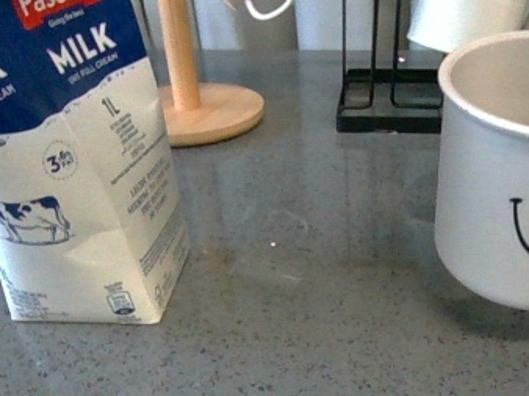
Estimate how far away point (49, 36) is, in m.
0.25
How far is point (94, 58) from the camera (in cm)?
26.5
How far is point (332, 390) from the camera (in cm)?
26.3
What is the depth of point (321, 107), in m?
0.56
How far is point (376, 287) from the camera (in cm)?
32.4
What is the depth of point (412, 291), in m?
0.32
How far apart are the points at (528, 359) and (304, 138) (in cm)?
29.7
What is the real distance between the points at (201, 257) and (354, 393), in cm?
13.9
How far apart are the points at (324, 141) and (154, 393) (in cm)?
28.9
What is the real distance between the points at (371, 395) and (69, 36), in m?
0.20
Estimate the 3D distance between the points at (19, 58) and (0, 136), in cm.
3.3
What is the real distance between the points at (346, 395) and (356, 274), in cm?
9.2
